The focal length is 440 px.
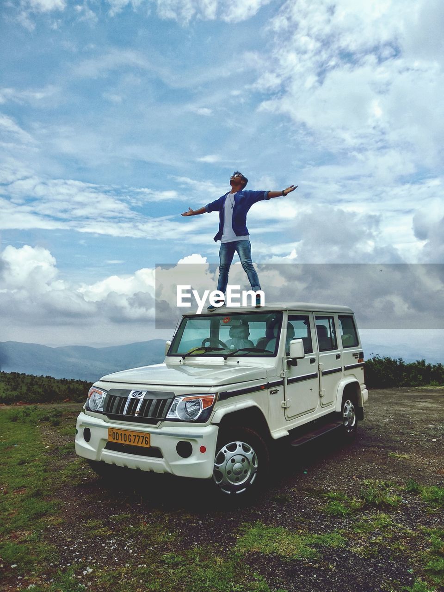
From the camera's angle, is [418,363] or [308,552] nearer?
[308,552]

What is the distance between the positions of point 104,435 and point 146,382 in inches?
28.0

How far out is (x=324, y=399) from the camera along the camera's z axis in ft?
21.1

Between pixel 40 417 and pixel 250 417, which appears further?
pixel 40 417

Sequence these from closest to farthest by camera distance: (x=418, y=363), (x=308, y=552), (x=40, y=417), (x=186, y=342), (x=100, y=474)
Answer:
(x=308, y=552) → (x=100, y=474) → (x=186, y=342) → (x=40, y=417) → (x=418, y=363)

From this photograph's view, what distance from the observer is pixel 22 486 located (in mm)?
5246

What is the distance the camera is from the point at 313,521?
163 inches

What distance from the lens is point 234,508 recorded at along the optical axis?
437 cm

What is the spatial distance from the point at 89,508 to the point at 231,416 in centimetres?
177

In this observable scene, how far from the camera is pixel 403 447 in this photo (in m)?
6.96

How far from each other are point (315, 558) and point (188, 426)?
1514 millimetres

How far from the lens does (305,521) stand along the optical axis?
416 centimetres

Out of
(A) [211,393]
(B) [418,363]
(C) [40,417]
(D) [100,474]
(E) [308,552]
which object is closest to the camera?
(E) [308,552]

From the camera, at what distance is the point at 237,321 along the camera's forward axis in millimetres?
5910

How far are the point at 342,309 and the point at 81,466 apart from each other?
189 inches

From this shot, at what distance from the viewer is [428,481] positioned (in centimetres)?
538

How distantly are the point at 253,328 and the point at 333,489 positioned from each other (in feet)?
7.00

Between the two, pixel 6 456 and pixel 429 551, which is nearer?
pixel 429 551

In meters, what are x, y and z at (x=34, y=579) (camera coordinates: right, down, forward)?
(-1.39, 2.11, 3.25)

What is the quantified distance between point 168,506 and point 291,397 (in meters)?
1.94

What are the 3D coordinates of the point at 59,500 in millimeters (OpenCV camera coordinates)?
(-1779, 2235, 4777)

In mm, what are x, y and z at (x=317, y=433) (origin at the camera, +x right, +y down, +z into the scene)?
(1282, 1856, 5887)

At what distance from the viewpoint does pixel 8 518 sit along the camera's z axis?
436cm
